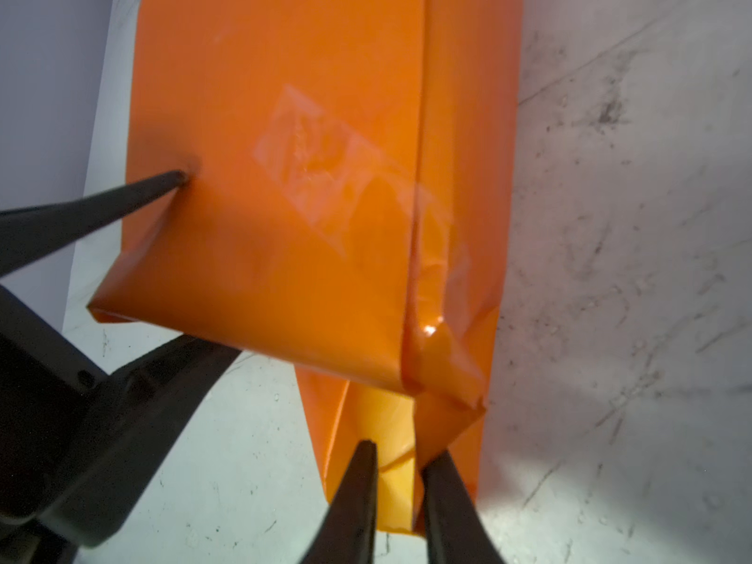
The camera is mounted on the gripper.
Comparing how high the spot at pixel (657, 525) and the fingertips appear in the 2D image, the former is lower.
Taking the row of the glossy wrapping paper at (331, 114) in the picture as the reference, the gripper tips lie below it.
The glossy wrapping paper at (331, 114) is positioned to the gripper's left.
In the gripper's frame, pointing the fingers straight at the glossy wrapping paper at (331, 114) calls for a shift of 1.5 centimeters to the left and 8.6 centimeters up.
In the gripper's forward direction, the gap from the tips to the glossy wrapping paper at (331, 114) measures 1.4 centimeters.
